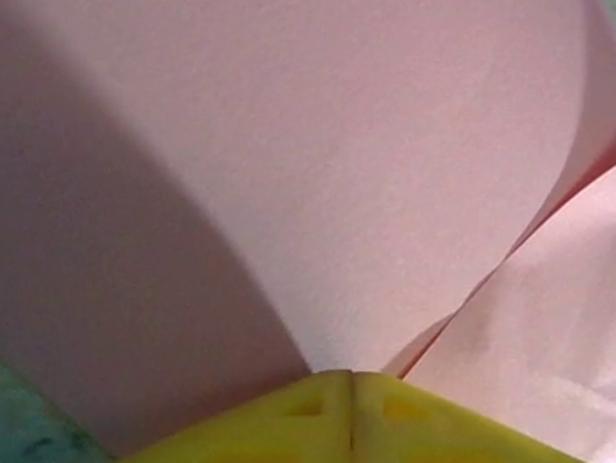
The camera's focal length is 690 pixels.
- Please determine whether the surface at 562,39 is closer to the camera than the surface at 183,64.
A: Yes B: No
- B
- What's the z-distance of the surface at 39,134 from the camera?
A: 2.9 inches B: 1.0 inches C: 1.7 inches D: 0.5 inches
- A
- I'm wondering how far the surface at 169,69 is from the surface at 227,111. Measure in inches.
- 0.3 inches.
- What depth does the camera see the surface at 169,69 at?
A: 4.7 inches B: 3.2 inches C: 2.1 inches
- B
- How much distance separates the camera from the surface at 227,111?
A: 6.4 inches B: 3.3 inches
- B
